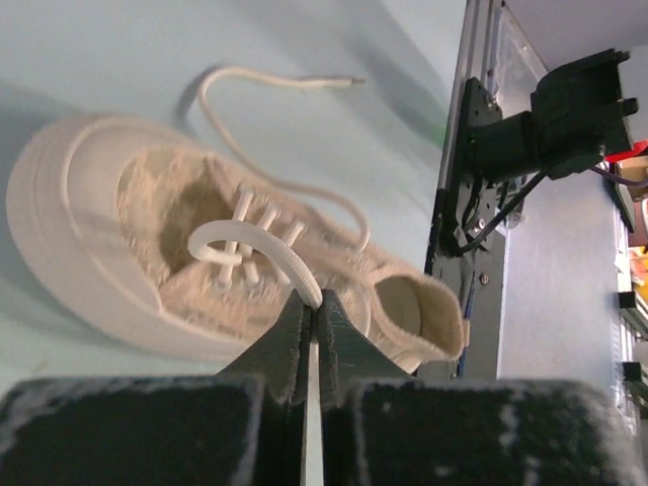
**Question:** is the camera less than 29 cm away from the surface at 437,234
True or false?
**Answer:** False

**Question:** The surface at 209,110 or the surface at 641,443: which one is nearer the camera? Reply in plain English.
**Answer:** Of the surface at 209,110 and the surface at 641,443, the shallower in depth is the surface at 209,110.

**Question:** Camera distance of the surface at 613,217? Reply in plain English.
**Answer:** From the lens, the surface at 613,217 is about 81.1 cm away.

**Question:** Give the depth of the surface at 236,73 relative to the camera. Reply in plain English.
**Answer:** Seen from the camera, the surface at 236,73 lies at a depth of 28.6 cm.

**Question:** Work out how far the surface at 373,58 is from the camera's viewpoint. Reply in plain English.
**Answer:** The distance from the camera to the surface at 373,58 is 39.4 cm.

